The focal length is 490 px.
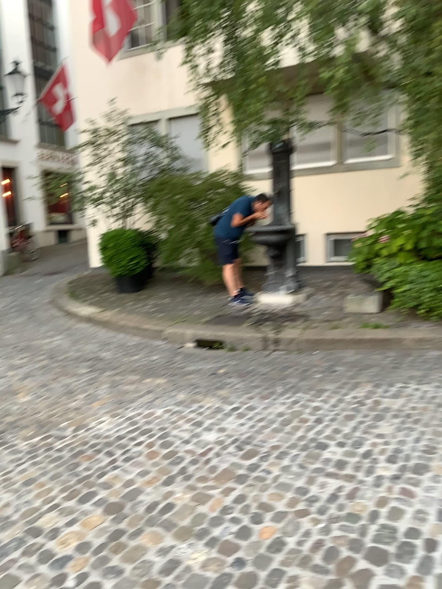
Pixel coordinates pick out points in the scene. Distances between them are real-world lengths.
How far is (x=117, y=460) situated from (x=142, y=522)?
0.64 meters

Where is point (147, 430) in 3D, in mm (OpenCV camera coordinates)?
(-503, 928, 3314)

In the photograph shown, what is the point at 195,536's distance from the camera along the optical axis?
7.31 ft

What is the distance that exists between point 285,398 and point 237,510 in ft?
4.69

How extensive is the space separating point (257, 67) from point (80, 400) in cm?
324

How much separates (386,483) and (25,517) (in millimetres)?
1836

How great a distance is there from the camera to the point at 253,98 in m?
4.83

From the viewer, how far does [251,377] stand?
4285 millimetres

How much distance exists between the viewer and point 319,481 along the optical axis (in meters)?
2.59

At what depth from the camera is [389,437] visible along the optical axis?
118 inches

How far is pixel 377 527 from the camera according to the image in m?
2.20

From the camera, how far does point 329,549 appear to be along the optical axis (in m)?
2.08

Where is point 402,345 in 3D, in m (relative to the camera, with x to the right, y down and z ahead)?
(1.79, 0.52, 4.85)

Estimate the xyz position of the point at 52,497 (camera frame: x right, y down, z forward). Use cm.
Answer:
(-90, 109, 261)

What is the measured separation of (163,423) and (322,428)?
3.55 ft

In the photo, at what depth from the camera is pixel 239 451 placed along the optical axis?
296cm

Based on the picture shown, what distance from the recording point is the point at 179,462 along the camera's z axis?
2.88 m
